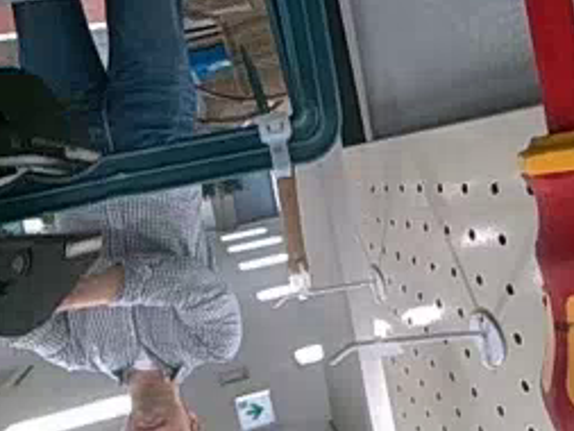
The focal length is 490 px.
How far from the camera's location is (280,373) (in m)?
3.343

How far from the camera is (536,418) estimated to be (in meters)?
0.274

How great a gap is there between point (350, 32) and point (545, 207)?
0.410 metres

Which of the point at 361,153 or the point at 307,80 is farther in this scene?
the point at 361,153

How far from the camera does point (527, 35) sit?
25.9cm

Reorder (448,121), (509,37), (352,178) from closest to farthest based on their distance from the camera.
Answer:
(509,37) → (448,121) → (352,178)

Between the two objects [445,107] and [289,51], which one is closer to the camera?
[289,51]

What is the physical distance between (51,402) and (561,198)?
3.989 meters

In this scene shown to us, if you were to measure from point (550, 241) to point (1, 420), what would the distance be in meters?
4.037

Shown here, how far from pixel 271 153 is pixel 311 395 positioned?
340.7 cm

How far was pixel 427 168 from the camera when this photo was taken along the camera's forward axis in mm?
335

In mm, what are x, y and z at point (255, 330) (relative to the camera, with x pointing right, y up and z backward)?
(-221, -800, -3455)

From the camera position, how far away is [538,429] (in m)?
0.275

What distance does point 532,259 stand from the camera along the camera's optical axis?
249 mm

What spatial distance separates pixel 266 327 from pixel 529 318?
10.828 ft

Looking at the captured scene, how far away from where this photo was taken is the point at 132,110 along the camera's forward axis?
2.585 feet

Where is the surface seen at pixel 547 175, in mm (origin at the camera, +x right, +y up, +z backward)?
(57, 9, -105)

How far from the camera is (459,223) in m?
0.311

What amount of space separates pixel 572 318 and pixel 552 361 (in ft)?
0.043

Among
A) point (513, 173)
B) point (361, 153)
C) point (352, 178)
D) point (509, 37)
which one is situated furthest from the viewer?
point (352, 178)

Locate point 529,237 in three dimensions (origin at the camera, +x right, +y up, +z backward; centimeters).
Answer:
(12.4, -1.1, -24.8)

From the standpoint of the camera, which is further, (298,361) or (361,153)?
(298,361)

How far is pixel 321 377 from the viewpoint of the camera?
3361mm
